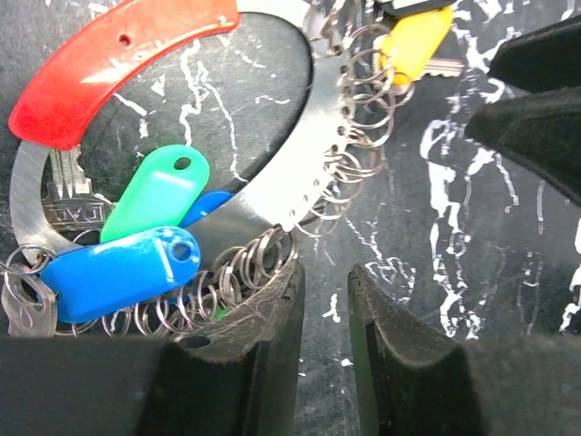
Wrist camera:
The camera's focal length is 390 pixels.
the blue key at <112, 274> measured width: 0.02 m
the green key at <170, 179> observed depth: 0.13 m
the yellow key at <418, 32> to the blue key at <112, 274> straight line: 0.15 m
the blue key at <112, 274> depth: 0.12 m
the yellow key at <418, 32> distance from lens: 0.17 m
